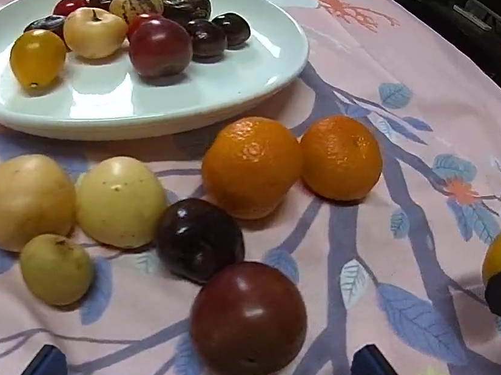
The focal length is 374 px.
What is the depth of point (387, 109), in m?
0.243
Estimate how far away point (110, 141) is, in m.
0.190
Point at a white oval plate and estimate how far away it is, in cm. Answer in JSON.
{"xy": [117, 100], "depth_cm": 21.0}
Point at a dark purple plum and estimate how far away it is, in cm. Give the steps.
Location: (200, 240)
Endpoints: (161, 261), (232, 217)
Span in the image = √((232 - 161)² + (261 - 217)²) = 84 px
True span ≈ 3.2 cm
Depth = focal length × true span / span in the image = 374 × 3.2 / 84 = 14.2 cm
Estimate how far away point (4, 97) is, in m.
0.201
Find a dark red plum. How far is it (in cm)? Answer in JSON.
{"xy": [247, 322], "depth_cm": 10.9}
